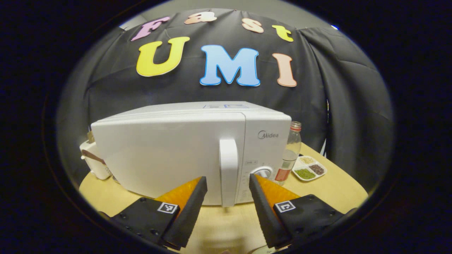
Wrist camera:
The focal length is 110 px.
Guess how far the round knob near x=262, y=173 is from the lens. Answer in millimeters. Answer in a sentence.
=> From the viewpoint of this photo, the round knob near x=262, y=173 is 174 mm away.
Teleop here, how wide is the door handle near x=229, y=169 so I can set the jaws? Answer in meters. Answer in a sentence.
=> The width across the door handle near x=229, y=169 works out to 0.023 m.
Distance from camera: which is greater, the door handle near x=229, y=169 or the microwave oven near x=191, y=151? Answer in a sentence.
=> From the camera's viewpoint, the farther of the door handle near x=229, y=169 and the microwave oven near x=191, y=151 is the microwave oven.
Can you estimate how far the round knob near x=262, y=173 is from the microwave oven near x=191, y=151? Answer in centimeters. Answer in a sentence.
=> A straight line from the microwave oven near x=191, y=151 to the round knob near x=262, y=173 would be 12.5 cm long.
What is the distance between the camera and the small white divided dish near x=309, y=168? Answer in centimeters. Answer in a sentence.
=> Seen from the camera, the small white divided dish near x=309, y=168 lies at a depth of 35.1 cm.
